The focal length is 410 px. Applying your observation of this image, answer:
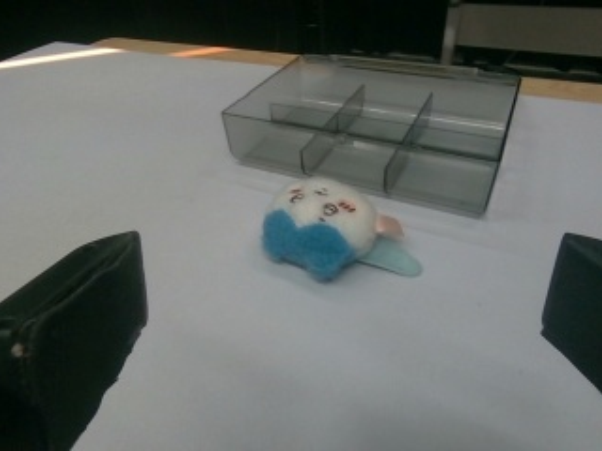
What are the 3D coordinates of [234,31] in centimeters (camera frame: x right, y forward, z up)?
(-26.2, 160.3, 76.6)

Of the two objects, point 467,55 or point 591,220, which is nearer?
point 591,220

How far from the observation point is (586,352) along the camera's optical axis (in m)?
0.078

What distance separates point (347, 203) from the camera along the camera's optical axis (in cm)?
22.0

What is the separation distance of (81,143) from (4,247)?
0.442 feet

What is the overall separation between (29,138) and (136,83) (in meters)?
0.135

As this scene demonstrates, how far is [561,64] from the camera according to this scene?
1.556 metres

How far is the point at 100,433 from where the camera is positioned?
0.168 metres

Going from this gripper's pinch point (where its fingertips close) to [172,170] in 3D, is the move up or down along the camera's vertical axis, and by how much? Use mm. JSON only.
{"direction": "up", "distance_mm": 50}

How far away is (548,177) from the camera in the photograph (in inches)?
10.94

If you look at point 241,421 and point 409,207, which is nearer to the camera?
point 241,421

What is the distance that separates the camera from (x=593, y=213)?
0.247 meters

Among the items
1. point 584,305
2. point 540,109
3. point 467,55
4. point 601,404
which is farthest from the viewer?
point 467,55

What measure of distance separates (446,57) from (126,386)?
1.769 meters

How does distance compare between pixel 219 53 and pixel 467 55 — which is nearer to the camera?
pixel 219 53

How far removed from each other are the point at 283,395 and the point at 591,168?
263mm

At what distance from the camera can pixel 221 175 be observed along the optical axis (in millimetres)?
308

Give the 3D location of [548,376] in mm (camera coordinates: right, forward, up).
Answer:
(105, 172, -64)

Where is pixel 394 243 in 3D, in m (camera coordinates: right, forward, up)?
(0.054, 0.235, -0.010)

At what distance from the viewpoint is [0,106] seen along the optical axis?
0.445 metres

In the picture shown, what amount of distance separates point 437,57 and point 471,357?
1.793 metres

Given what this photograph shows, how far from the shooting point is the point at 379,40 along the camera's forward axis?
1800mm

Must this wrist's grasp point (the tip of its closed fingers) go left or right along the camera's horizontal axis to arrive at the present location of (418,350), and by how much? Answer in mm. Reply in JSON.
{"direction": "right", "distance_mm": 45}

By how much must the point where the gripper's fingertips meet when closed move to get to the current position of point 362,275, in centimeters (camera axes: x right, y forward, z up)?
(2.4, 11.1, -2.1)

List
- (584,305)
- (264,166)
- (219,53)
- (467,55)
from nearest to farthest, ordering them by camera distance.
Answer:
(584,305) < (264,166) < (219,53) < (467,55)

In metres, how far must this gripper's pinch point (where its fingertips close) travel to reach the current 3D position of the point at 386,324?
0.101

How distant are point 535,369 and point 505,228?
3.66 inches
